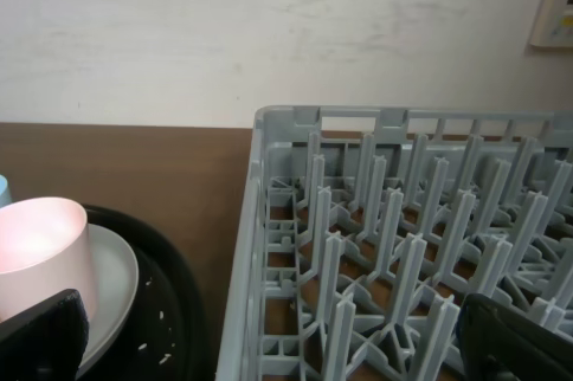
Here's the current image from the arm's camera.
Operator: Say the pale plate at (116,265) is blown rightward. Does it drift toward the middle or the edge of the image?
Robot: the middle
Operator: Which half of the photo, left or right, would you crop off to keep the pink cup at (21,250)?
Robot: right
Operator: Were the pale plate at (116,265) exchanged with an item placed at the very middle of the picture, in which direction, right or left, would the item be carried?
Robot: left
